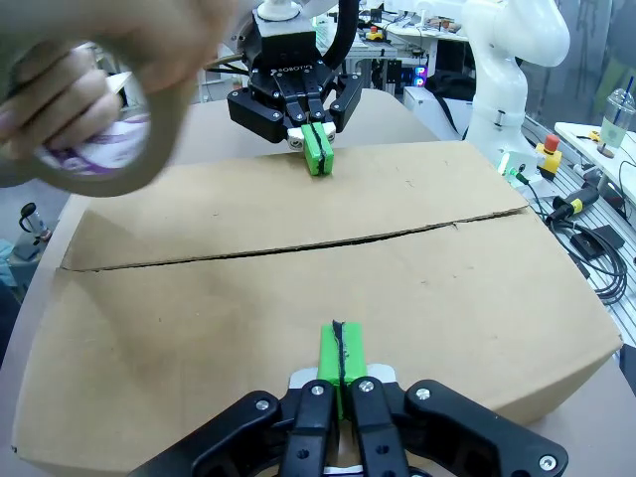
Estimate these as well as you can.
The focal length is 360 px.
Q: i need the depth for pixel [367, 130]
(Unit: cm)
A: 58.1 cm
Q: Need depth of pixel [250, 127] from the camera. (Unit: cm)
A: 29.3 cm
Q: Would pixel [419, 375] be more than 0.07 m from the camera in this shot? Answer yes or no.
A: Yes
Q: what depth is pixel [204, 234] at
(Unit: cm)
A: 22.9 cm
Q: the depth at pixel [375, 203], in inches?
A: 9.9 in
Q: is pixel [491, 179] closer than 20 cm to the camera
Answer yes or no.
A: No
